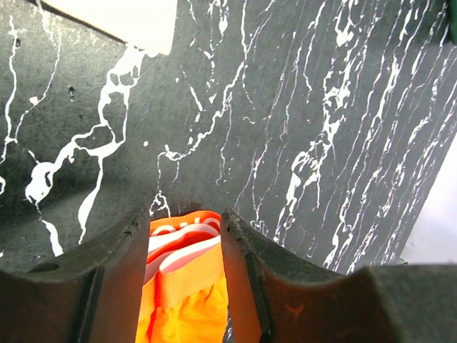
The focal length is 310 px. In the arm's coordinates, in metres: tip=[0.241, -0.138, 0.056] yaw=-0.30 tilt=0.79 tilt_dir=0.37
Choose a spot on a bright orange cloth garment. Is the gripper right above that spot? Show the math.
Bright orange cloth garment: at (184, 292)
Where the gripper would land: (139, 181)
Offset right in the picture ≈ 0.007 m
Offset up in the picture ≈ -0.064 m
Picture right, in the arm's axes = (cos(yaw), sin(yaw)) = (cos(-0.30), sin(-0.30)) = (0.955, -0.296)
Picture up, in the arm's axes = (-sin(yaw), cos(yaw)) = (0.296, 0.955)
Move = offset right * picture right + offset up * picture up = 0.007 * (0.955, -0.296) + (-0.064) * (0.296, 0.955) = (-0.012, -0.063) m
Target = tip + move = (0.241, -0.138) + (-0.012, -0.063) = (0.229, -0.201) m
Length of the move = sqrt((-0.012)^2 + (-0.063)^2) = 0.064 m
Lined up (within 0.02 m)? 0.064 >= 0.02, so no
